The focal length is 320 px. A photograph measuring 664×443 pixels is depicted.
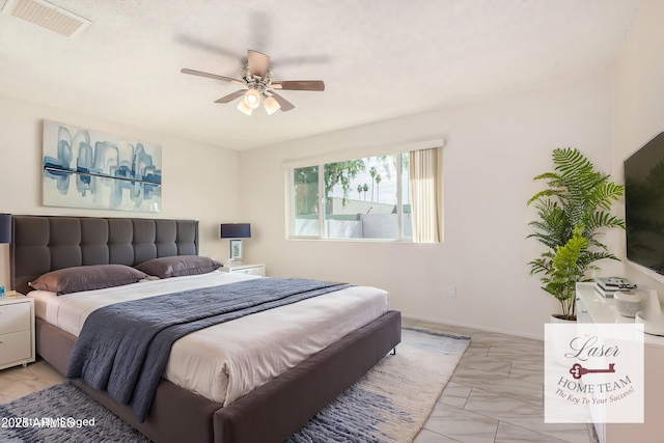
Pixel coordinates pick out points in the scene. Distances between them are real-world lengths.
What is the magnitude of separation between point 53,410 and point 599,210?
14.6ft

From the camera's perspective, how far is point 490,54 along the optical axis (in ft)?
8.34

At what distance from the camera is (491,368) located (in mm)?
2600

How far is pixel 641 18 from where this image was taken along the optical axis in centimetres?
206

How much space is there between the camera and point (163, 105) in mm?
3479

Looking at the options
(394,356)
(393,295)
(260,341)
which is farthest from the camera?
(393,295)

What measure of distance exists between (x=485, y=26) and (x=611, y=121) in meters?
1.66

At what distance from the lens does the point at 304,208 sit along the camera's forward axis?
5.06 meters

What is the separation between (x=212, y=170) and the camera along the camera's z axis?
5.15 m

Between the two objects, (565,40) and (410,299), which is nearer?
(565,40)

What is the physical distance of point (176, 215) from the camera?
4.61m

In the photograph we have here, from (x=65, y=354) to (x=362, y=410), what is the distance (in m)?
2.19

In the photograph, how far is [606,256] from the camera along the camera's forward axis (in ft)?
8.39

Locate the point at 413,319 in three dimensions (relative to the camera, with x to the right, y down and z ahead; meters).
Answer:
(1.00, 1.19, 3.93)

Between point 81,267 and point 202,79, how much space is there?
2199 mm

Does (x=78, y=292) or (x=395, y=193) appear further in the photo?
(x=395, y=193)

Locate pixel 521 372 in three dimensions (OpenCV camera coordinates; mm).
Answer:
(1476, 1181, 2508)

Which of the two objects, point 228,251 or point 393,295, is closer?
point 393,295

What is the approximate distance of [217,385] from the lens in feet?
4.87

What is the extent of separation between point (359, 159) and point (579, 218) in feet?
8.49

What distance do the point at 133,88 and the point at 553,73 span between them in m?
3.88

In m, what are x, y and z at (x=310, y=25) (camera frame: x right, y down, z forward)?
(-0.14, -1.31, 2.15)

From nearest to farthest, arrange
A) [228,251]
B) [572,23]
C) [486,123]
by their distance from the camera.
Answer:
[572,23] → [486,123] → [228,251]
